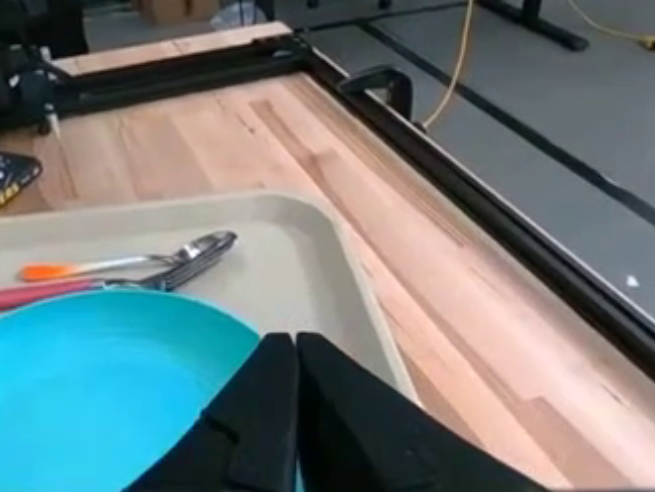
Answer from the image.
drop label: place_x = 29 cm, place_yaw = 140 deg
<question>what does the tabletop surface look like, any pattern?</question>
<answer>It has light wood grain in joined strips of varying tones.</answer>
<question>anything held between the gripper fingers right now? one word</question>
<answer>Nothing</answer>
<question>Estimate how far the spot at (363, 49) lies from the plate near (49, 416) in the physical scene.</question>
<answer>2659 mm.</answer>
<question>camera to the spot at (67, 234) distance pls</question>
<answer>508 mm.</answer>
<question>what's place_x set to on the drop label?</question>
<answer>29 cm</answer>
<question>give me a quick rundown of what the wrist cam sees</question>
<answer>A beige tray sits on a wooden tabletop, with a turquoise round dish and a fork and spoon on it. Black gripper fingers are at the bottom, and black rails run along the table edges. Past the table there's a grey floor with a yellow cable and dark lines.</answer>
